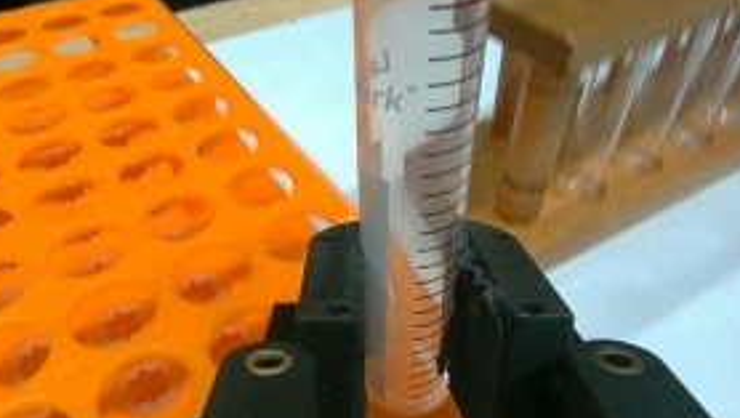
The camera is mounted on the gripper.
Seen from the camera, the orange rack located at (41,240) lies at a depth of 13.7 cm.
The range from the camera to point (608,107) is 18.3 cm.
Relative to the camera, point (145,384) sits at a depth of 11.0 cm.
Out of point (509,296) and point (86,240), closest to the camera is point (509,296).
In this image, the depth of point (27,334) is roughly 11.7 cm.
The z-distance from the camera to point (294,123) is 26.3 cm.
